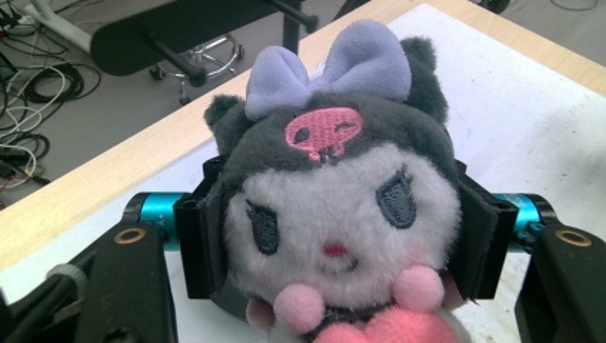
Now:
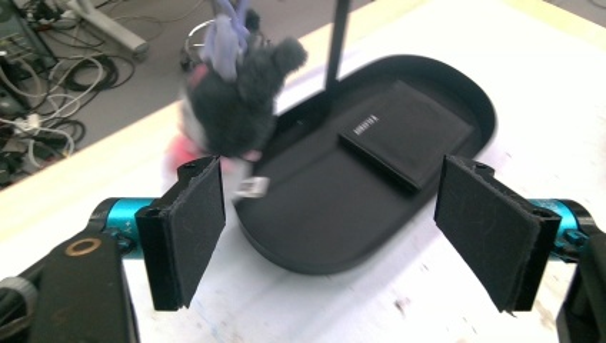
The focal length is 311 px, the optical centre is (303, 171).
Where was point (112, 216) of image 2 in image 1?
on the gripper
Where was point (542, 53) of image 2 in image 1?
[498, 73]
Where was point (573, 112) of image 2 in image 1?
[526, 134]
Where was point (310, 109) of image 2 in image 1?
hidden
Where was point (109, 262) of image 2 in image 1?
on the gripper
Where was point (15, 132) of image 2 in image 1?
out of view
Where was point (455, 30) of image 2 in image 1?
hidden
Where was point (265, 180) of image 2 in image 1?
hidden
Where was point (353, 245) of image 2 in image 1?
hidden
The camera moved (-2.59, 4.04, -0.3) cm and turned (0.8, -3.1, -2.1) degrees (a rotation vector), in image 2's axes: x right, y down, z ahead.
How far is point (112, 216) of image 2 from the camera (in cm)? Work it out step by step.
Same point in image 1: it moves with the camera, so can't triangulate
Depth: about 7.7 cm
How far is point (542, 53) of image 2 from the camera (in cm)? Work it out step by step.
Same point in image 1: (498, 73)
Lens distortion: small
Without the rotation = (498, 73) rotated by (-0.8, 3.1, 2.1) degrees = (525, 82)
Disparity in y = 82 - 53 = 29 px
Pixels from centre = 82 - 171 = -89 px
Depth = (focal length * move down - pixels from centre * move ahead) / disparity = (311 * 4.04 - (-89) * (-0.3)) / 29 = (1256.44 - 26.7) / 29 = 1229.74 / 29 = 42.4 cm
